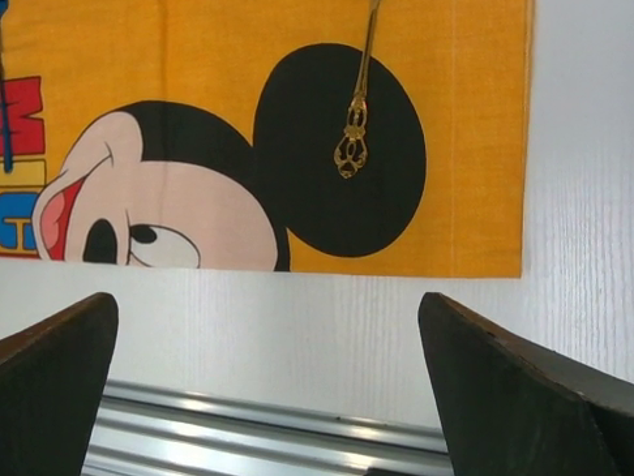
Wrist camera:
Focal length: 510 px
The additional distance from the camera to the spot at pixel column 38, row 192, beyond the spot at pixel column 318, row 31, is 9 cm.
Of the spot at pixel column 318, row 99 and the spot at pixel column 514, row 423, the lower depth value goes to the spot at pixel column 514, row 423.
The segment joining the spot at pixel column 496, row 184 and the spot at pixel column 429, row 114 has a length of 7 cm.
